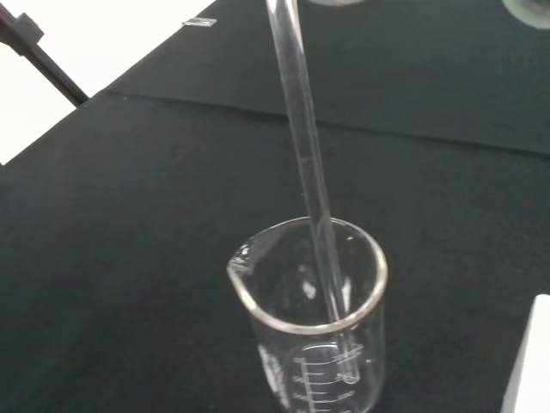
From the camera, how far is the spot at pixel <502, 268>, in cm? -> 33.7cm.
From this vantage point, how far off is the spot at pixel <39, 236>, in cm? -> 42.2cm.
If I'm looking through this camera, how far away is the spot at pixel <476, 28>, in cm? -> 57.8cm.
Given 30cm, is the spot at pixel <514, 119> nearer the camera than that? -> No.
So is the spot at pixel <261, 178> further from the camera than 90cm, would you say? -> No.
